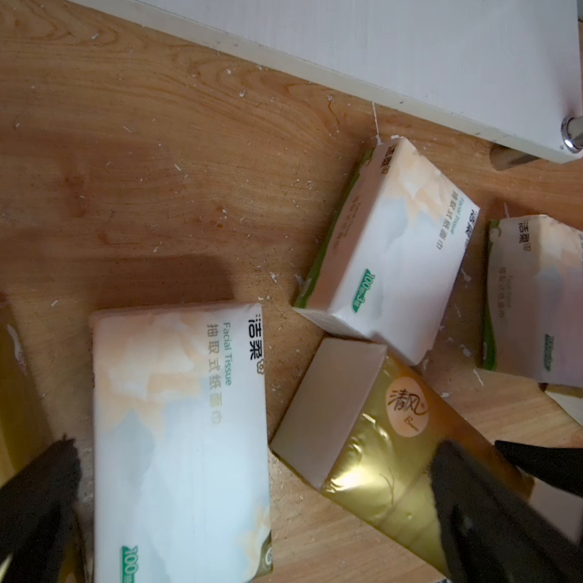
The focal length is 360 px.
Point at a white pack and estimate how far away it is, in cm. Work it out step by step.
Position in the image: (176, 432)
Opposite edges: (94, 444), (267, 442)
Span in pixels = sqrt((267 - 94)**2 + (444 - 442)**2) = 173 px
Physical span ~ 8.6 cm
Depth = focal length * physical span / span in pixels = 360 * 8.6 / 173 = 17.9 cm
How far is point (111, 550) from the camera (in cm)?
15.9
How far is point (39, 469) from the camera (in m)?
0.08
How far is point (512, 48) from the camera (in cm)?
28.7
